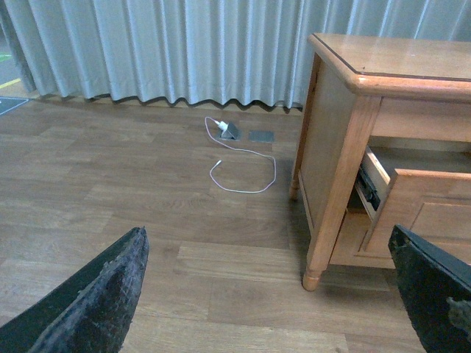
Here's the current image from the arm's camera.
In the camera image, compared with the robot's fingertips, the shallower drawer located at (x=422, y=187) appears higher.
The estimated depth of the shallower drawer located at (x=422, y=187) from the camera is 36.9 centimeters.
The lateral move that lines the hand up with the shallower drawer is 22.9 centimeters right.
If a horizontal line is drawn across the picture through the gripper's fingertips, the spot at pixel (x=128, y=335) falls below it.
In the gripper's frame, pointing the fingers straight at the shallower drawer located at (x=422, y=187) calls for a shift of 22.9 centimeters right and 12.3 centimeters down.
